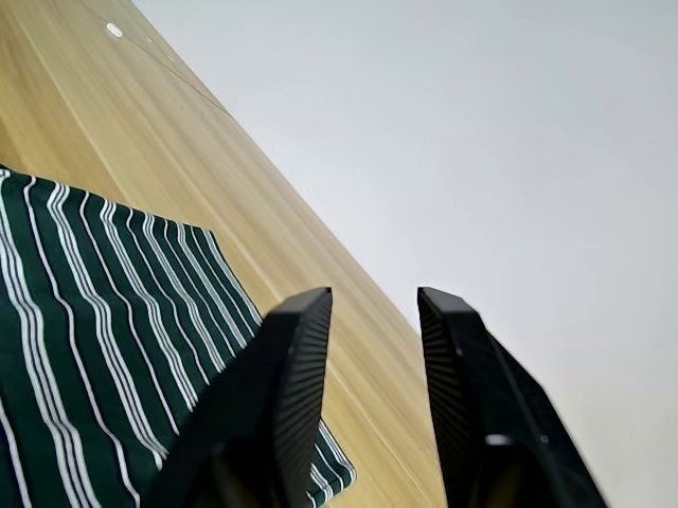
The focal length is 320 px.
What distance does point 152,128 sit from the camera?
15.91 inches

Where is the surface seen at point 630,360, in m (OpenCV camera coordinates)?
(0.488, 0.153, 0.545)

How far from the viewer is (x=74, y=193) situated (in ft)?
0.766

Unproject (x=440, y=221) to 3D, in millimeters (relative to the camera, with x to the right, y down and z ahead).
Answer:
(186, -95, 626)

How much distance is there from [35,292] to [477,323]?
0.219 m

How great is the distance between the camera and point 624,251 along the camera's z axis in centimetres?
54.2

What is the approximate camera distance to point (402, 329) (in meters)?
0.634

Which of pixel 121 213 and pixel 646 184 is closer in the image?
pixel 121 213

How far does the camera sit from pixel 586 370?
56.7cm

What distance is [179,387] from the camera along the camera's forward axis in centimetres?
19.9

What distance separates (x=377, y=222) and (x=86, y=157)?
48.0 centimetres

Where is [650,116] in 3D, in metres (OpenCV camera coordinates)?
(0.493, -0.248, 0.507)

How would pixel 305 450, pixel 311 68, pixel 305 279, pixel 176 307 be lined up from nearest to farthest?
pixel 305 450
pixel 176 307
pixel 305 279
pixel 311 68

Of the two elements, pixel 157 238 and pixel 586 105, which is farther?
pixel 586 105

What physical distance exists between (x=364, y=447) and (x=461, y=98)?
0.593 meters

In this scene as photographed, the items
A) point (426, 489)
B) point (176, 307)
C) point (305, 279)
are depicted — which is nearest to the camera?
point (176, 307)

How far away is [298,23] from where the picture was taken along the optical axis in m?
0.659

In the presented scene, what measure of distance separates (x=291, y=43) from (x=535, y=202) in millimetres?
576

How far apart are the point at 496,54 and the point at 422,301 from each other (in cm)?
65.8

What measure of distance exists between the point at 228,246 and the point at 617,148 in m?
0.631

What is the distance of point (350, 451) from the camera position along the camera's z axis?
29.4cm

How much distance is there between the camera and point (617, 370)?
55.2 centimetres

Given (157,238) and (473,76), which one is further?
(473,76)
